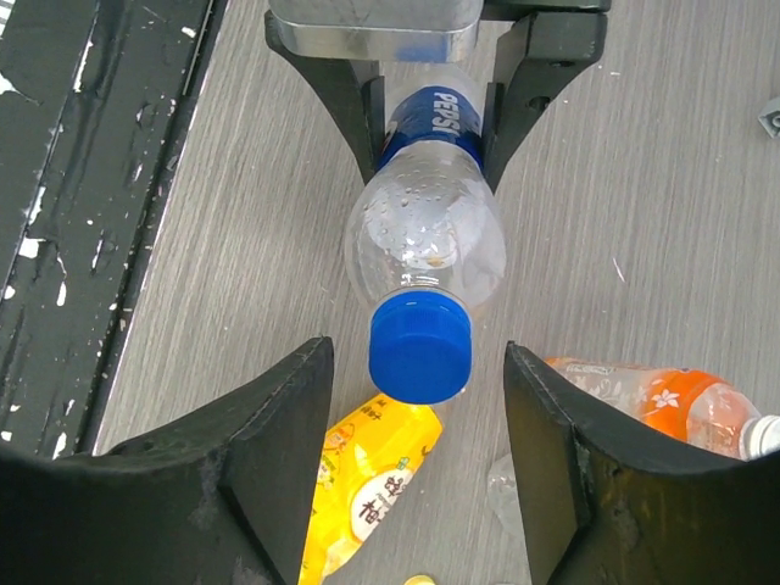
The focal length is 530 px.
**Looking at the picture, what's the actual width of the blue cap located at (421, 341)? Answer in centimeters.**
2.8 cm

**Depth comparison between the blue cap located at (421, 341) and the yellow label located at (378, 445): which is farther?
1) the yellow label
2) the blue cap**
1)

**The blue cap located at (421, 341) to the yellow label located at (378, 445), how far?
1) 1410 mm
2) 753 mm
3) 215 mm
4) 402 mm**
3)

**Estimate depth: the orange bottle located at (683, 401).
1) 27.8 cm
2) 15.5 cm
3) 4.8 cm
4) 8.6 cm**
1)

